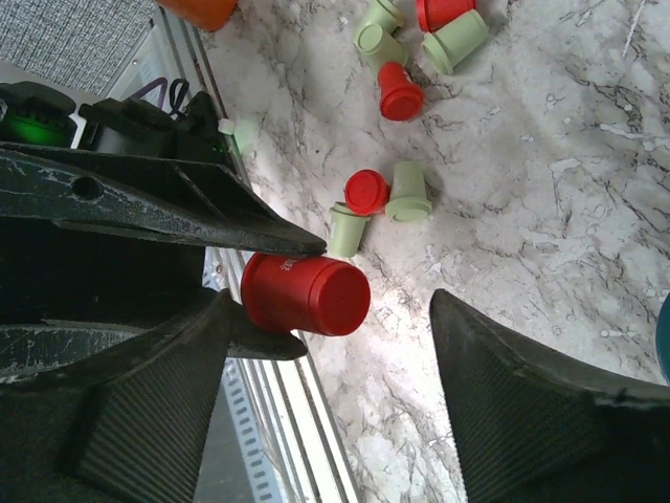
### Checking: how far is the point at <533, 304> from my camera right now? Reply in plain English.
That's 284mm.

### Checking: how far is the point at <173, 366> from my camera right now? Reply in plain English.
That's 95mm.

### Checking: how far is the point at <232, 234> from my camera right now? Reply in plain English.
That's 139mm.

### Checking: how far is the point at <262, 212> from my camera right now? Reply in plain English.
That's 167mm.

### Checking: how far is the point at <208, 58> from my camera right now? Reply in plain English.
That's 533mm.

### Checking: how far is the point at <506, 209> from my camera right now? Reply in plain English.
That's 300mm.

